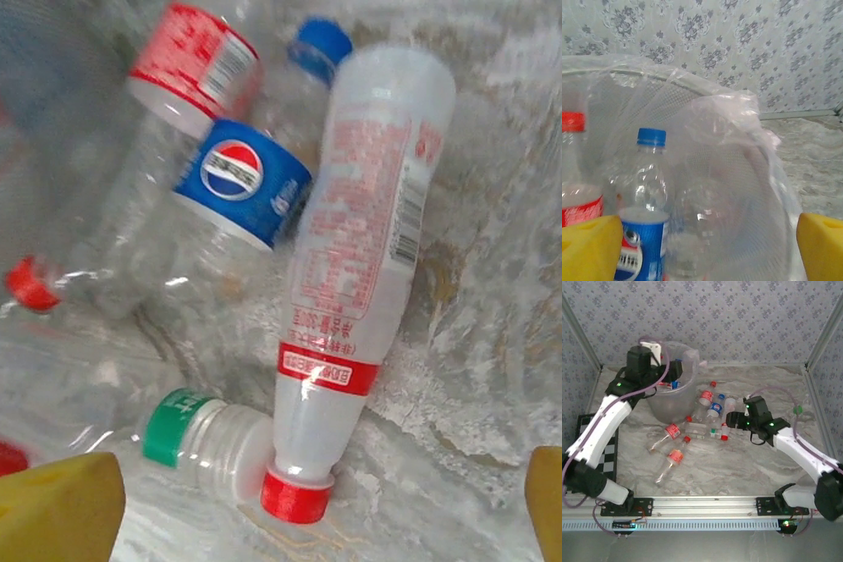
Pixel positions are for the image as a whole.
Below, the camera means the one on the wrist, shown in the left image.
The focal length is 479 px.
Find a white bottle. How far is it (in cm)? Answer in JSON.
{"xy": [350, 281], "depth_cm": 19.2}
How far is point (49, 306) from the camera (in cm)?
26.3
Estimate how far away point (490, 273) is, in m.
0.223
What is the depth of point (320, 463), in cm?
20.3
